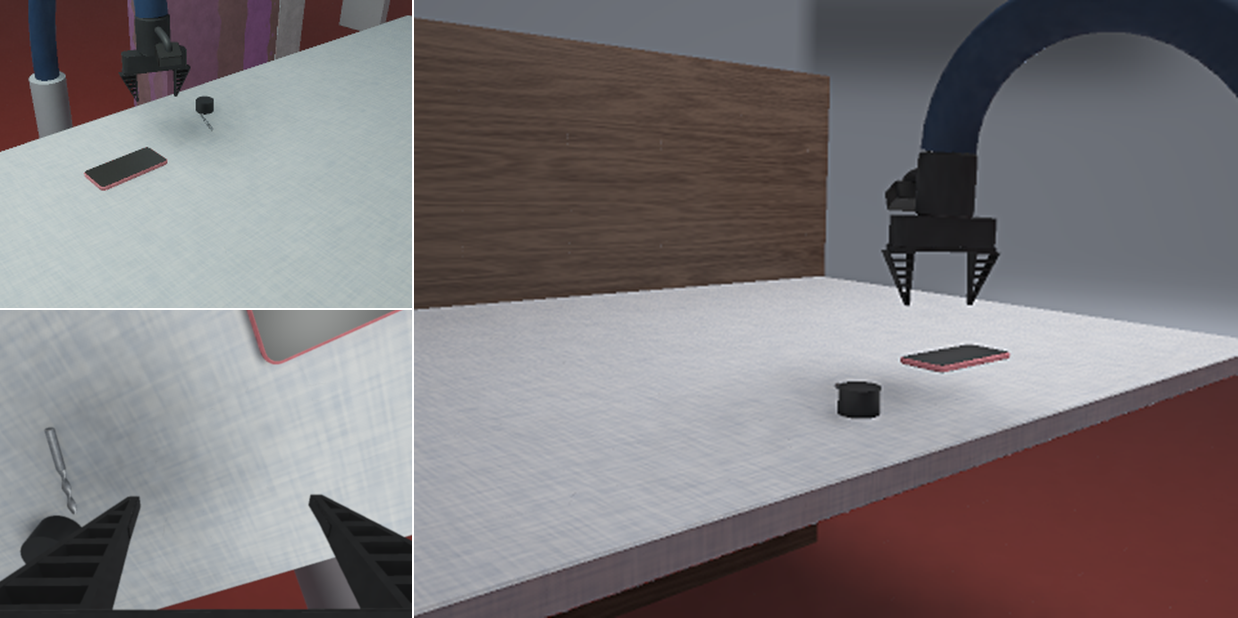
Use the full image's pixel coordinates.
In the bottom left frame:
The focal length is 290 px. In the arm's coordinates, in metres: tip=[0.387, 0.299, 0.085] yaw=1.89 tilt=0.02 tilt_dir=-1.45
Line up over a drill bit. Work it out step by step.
Drill bit: at (60, 466)
Spot straight below the gripper: (216, 429)
Error right in the image ~ -0.114 m
Error up in the image ~ -0.024 m
Image right, in the arm's axes = (cos(yaw), sin(yaw)) = (cos(1.89), sin(1.89)) = (-0.314, 0.949)
Image up, in the arm's axes = (-sin(yaw), cos(yaw)) = (-0.949, -0.314)
Move = error right * image right + error up * image up = -0.114 * (-0.314, 0.949) + (-0.024) * (-0.949, -0.314) = (0.059, -0.101) m
New position = tip + move = (0.387, 0.299) + (0.059, -0.101) = (0.446, 0.198) m
Length of the move = sqrt(0.059**2 + (-0.101)**2) = 0.117 m
Lined up before moving (within 0.02 m)? 0.117 >= 0.02, so no
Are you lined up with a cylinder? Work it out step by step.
Cylinder: at (48, 536)
Spot straight below the gripper: (216, 429)
Error right in the image ~ -0.127 m
Error up in the image ~ -0.074 m
Image right, in the arm's axes = (cos(yaw), sin(yaw)) = (cos(1.89), sin(1.89)) = (-0.314, 0.949)
Image up, in the arm's axes = (-sin(yaw), cos(yaw)) = (-0.949, -0.314)
Move = error right * image right + error up * image up = -0.127 * (-0.314, 0.949) + (-0.074) * (-0.949, -0.314) = (0.110, -0.097) m
New position = tip + move = (0.387, 0.299) + (0.110, -0.097) = (0.497, 0.202) m
Length of the move = sqrt(0.110**2 + (-0.097)**2) = 0.147 m
Lined up (within 0.02 m)? 0.147 >= 0.02, so no
